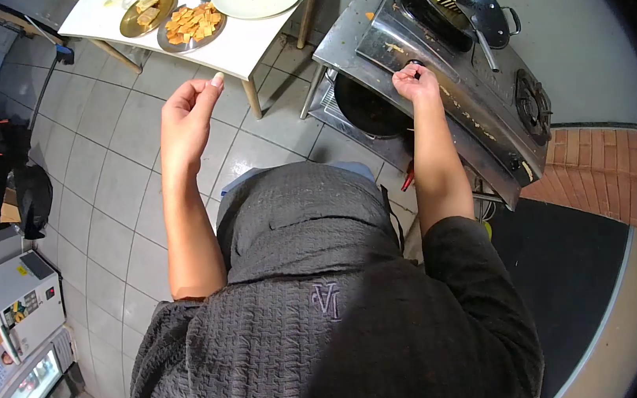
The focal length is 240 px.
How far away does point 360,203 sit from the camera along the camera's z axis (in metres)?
0.368

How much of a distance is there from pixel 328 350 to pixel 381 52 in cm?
57.1

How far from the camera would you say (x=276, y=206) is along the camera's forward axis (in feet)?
1.131

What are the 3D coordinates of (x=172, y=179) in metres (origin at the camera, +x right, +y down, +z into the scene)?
(-0.161, -0.024, 0.233)

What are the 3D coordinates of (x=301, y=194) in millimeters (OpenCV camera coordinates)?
(-26, -7, 357)

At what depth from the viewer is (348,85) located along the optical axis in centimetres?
108.7

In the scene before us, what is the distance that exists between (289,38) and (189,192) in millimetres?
1346

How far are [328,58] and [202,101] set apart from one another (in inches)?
16.06

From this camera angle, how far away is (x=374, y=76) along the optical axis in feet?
1.791

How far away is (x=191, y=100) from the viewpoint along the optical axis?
24.9cm

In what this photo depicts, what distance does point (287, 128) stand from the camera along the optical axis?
1299 millimetres

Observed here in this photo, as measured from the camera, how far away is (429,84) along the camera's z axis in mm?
390

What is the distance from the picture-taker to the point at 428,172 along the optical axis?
1.153ft

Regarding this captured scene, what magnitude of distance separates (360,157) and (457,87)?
864mm

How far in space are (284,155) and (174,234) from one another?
1.112 metres

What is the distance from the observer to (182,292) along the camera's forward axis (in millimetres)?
280

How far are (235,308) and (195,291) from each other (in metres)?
0.121

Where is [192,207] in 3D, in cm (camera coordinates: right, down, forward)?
(-15.3, 0.9, 26.8)
